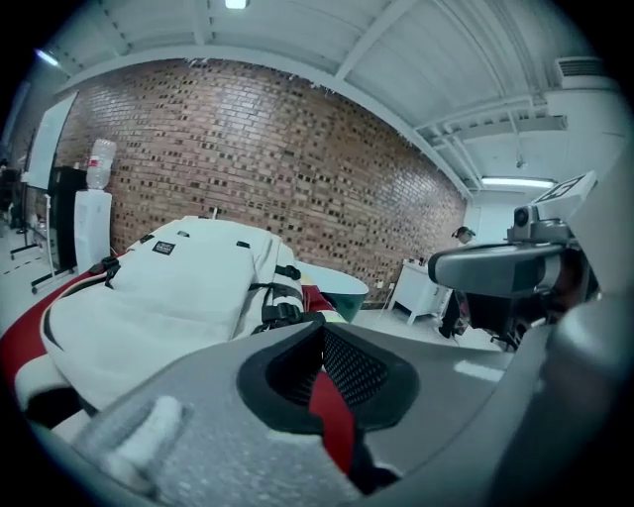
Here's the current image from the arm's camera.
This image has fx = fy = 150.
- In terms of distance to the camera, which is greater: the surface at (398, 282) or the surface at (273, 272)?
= surface at (398, 282)
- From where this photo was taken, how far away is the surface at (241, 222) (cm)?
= 122.2
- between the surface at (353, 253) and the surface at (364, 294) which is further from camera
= surface at (353, 253)
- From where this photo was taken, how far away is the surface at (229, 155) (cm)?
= 104.8
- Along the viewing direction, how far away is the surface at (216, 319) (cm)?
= 15.3
